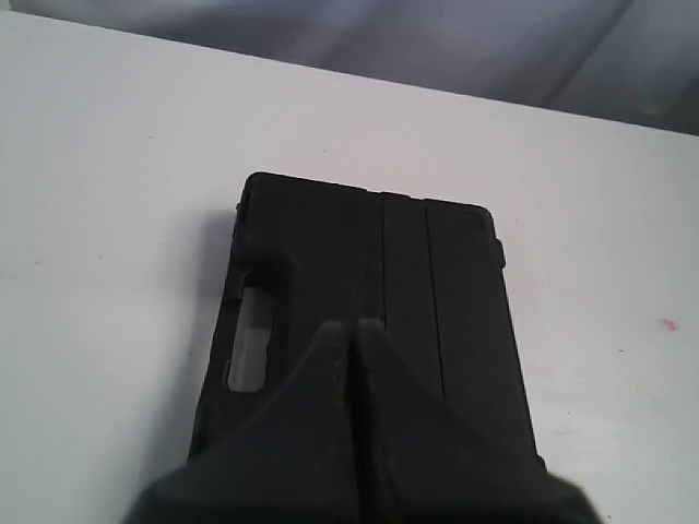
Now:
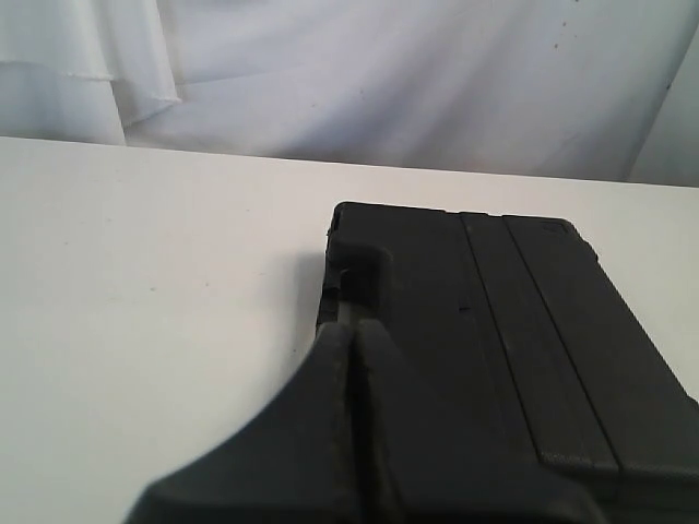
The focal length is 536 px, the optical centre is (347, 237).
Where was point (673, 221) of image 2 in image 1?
[596, 170]
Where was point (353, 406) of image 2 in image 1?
on the gripper
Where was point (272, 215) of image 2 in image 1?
[177, 148]
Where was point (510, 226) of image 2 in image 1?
[429, 215]
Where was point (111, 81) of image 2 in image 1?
out of view
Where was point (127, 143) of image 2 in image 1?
out of view
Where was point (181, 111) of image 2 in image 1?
out of view
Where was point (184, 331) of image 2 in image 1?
[74, 326]
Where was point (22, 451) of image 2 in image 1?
out of view
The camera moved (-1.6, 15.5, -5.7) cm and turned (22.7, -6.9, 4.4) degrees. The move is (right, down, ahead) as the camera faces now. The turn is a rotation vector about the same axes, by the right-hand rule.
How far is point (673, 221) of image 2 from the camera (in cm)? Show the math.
Match in image 1: (596, 170)
Lens distortion: small
Corrected for the turn = (596, 170) rotated by (-22.7, 6.9, -4.4) degrees = (689, 365)
Shift in y = 365 − 221 = 144 px
Pixels from centre = 365 − 237 = 128 px
Depth = (focal length × move down − pixels from centre × move ahead) / shift = (536 × 15.5 − 128 × (-5.7)) / 144 = (8308 − (-729.6)) / 144 = 9037.6 / 144 = 62.8 cm
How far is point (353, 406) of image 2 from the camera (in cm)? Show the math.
Match in image 1: it moves with the camera, so can't triangulate
Depth by eye ≈ 9.9 cm
